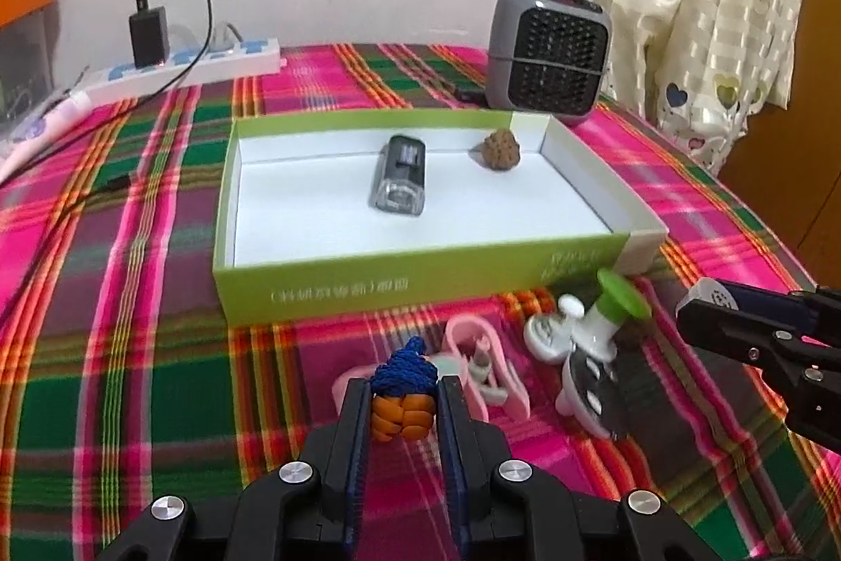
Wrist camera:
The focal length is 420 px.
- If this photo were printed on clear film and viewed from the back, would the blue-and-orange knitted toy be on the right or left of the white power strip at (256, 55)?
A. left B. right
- A
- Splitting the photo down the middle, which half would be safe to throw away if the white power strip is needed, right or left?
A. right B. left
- A
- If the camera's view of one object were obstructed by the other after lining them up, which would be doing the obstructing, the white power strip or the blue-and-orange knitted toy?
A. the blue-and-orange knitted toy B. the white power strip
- A
